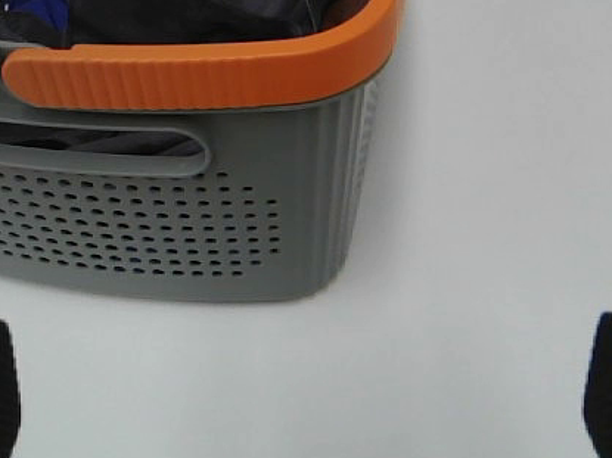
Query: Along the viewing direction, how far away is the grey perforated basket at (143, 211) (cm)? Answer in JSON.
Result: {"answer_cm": 33.5}
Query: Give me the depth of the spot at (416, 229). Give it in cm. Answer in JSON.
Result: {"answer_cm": 44.3}
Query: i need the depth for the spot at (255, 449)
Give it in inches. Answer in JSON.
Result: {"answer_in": 14.3}
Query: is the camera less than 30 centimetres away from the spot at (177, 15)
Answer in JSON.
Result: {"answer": false}
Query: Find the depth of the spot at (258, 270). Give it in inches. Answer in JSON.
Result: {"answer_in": 14.8}
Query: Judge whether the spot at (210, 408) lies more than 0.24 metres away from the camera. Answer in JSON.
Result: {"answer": true}
